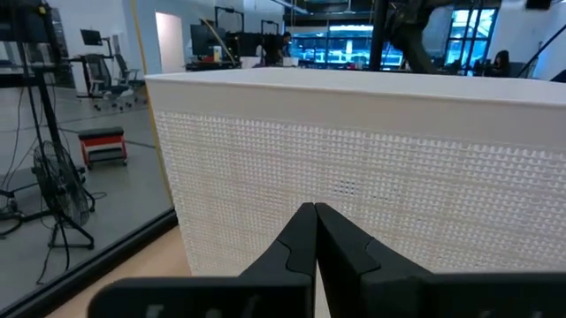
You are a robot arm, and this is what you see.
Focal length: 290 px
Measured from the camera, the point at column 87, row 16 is 448.3 centimeters away.
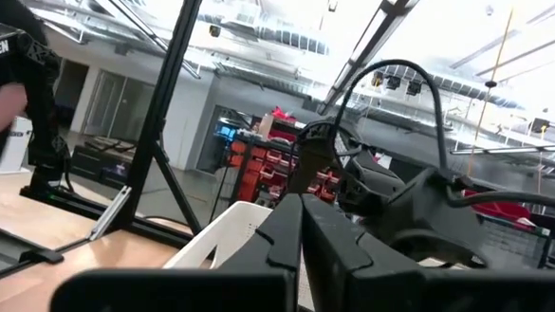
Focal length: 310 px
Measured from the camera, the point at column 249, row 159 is 248.0 centimeters away.
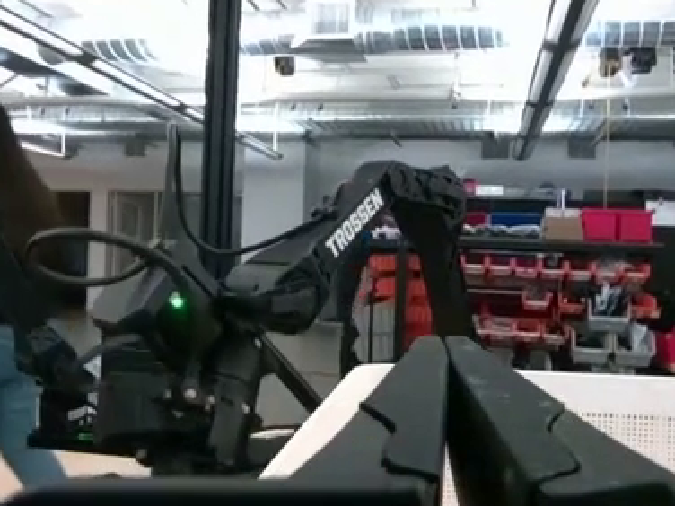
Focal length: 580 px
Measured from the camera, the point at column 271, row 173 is 463.6 centimeters away.
